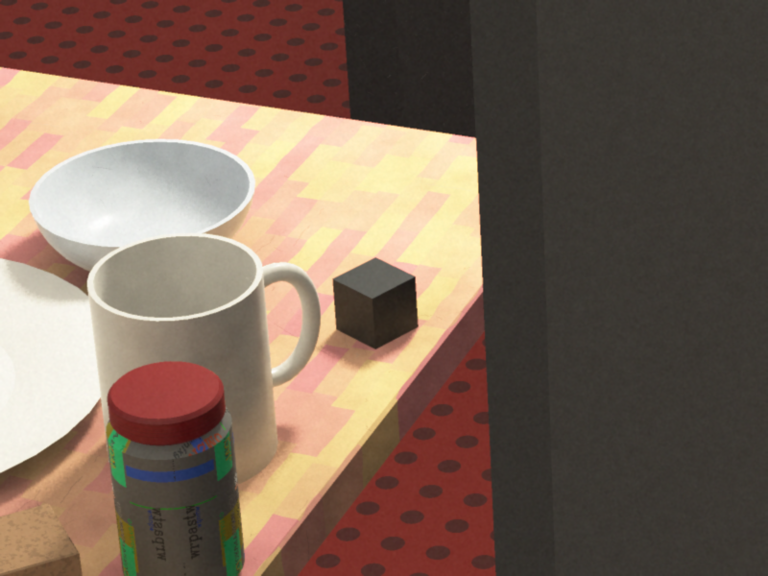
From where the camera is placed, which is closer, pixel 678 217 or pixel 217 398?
pixel 678 217

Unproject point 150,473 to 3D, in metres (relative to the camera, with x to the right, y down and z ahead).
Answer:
(-0.110, 0.087, 1.427)

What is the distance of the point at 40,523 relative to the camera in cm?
144.0

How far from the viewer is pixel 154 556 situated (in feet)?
4.761

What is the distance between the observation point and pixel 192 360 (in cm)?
151.0

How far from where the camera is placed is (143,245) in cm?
156.9

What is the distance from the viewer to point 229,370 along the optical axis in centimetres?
152.2

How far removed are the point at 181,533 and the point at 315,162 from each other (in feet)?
1.514

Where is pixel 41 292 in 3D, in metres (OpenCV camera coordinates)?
(-0.193, 0.002, 1.710)

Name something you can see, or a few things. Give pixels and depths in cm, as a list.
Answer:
- block (375,302): 165.0 cm
- mug (205,337): 150.6 cm

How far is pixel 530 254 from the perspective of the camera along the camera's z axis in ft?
2.898

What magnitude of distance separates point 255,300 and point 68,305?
204mm

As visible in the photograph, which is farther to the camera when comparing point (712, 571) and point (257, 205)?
point (257, 205)

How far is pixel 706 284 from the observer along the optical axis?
1.042 metres

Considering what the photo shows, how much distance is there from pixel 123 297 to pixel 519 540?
665 mm

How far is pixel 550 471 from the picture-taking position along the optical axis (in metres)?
0.919

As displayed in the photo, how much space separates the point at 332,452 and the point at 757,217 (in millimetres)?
524

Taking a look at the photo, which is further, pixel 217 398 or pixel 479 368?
pixel 479 368
